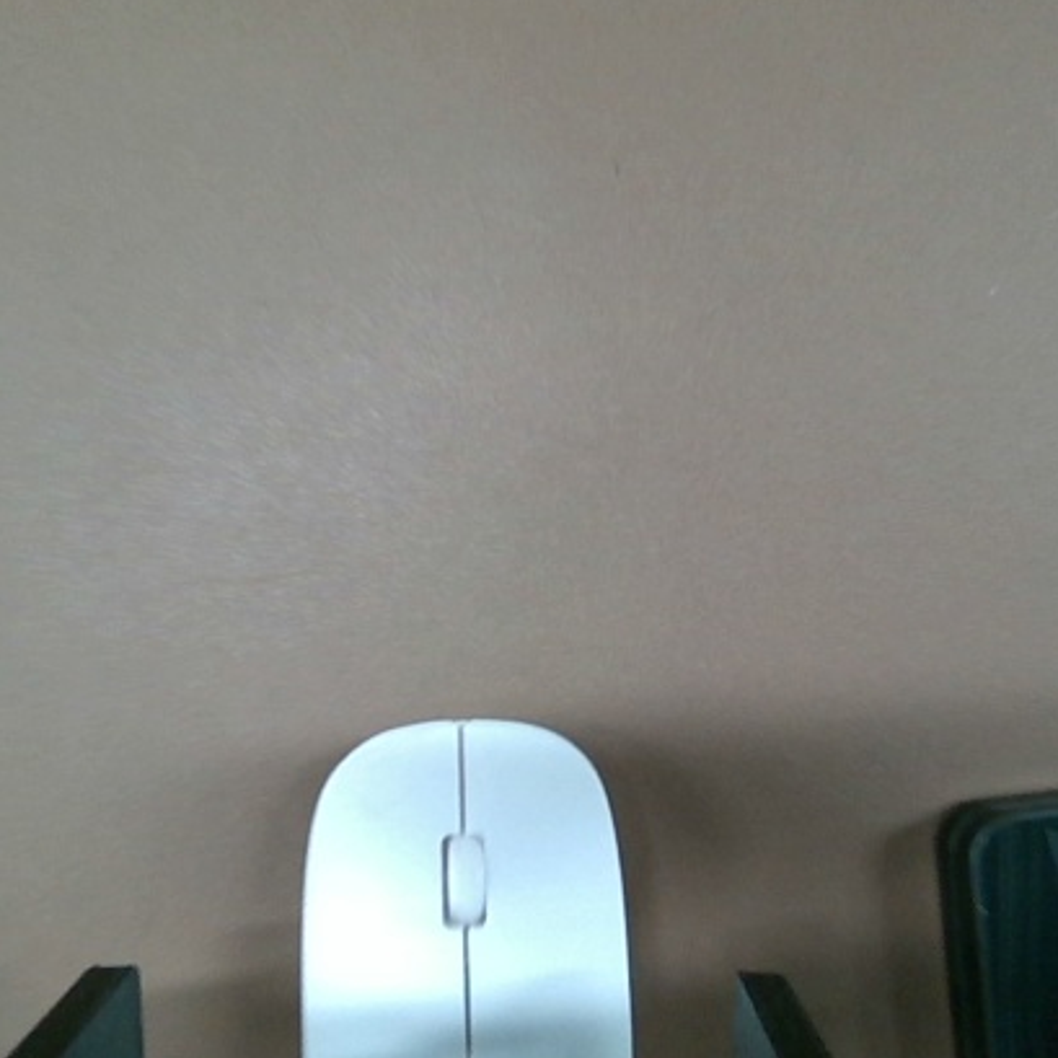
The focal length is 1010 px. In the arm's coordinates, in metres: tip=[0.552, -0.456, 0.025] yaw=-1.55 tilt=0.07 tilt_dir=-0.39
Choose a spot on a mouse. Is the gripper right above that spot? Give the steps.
Mouse: at (469, 979)
Going straight down, the gripper lands at: (440, 983)
Error right in the picture: about 0.005 m
Error up in the picture: about 0.001 m
Picture right, in the arm's axes = (cos(yaw), sin(yaw)) = (cos(-1.55), sin(-1.55)) = (0.021, -1.000)
Picture up, in the arm's axes = (-sin(yaw), cos(yaw)) = (1.000, 0.021)
Move = error right * picture right + error up * picture up = 0.005 * (0.021, -1.000) + 0.001 * (1.000, 0.021) = (0.001, -0.005) m
Target = tip + move = (0.552, -0.456) + (0.001, -0.005) = (0.553, -0.461) m
Distance to move = sqrt(0.001^2 + (-0.005)^2) = 0.005 m
Lined up (within 0.02 m)? 0.005 < 0.02, so yes
